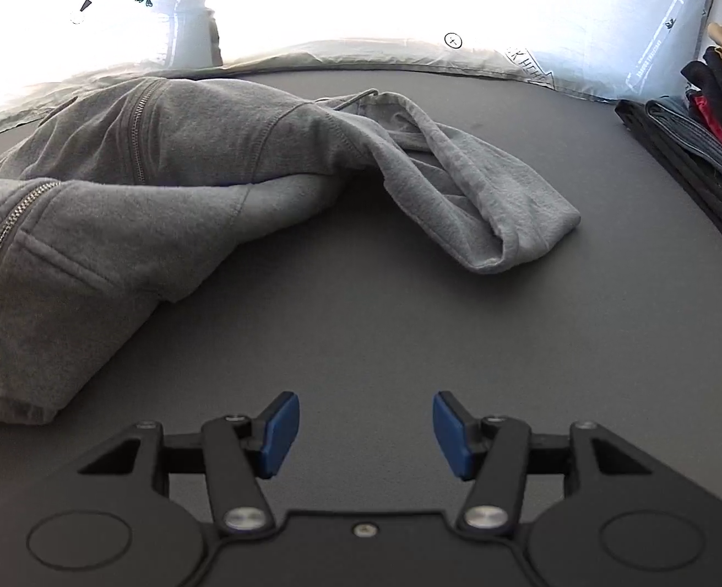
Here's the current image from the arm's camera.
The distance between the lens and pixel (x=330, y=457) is 191 mm.
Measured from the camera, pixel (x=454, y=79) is 547 mm away.
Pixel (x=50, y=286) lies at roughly 162 mm from the camera.
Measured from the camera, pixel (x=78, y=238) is 171 mm away.
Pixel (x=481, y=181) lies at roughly 302 mm from the camera.
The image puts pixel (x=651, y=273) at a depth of 292 mm.
